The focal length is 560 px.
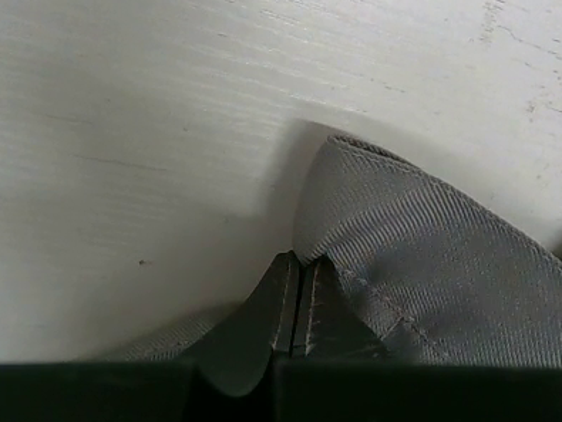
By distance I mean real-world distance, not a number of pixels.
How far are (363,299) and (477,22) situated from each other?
8.2 cm

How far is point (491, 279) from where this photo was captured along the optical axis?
16.0cm

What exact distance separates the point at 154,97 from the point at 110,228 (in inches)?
1.48

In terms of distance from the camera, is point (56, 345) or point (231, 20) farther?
point (56, 345)

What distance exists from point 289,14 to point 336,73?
19 mm

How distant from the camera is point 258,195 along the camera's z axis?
0.150 meters

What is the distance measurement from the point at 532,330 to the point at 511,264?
0.024 meters

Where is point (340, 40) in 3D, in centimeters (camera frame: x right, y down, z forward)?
(1.4, -4.1, 13.2)

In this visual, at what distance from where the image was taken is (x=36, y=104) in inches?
5.02

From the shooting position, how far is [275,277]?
12.9 centimetres

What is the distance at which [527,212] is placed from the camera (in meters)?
0.173

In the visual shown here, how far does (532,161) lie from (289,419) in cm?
15.2

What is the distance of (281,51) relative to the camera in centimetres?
13.1

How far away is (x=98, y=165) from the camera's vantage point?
5.43 inches

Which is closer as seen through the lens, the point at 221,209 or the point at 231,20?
the point at 231,20

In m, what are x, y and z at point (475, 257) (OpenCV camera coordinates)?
(0.056, 0.013, 0.156)

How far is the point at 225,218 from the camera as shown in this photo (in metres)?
0.152

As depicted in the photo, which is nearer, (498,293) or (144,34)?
(144,34)

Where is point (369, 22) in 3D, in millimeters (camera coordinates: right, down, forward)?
(21, -45, 131)

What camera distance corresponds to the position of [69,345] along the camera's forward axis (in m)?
0.165

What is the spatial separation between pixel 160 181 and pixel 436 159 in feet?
0.248
